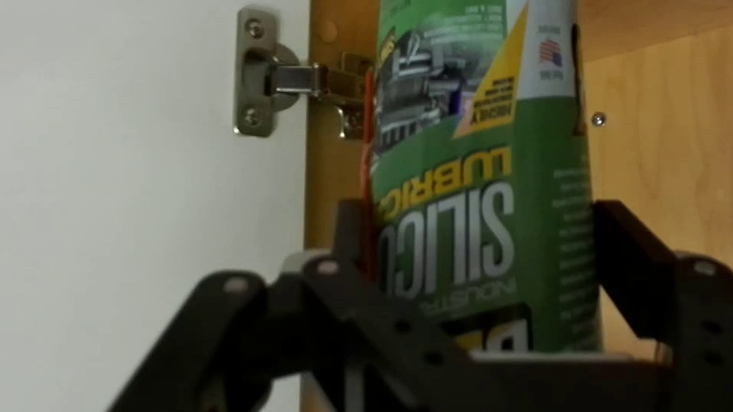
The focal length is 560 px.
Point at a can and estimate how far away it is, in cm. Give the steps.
Pixel: (479, 146)
Opposite edges: (374, 140), (585, 124)
Size in pixels = √((585 - 374)² + (140 - 124)²) = 212 px
True size ≈ 5.8 cm
Distance from the camera = focal length × true size / size in pixels = 560 × 5.8 / 212 = 15.3 cm
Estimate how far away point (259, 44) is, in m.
0.287
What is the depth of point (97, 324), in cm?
23.0
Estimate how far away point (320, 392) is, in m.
0.119
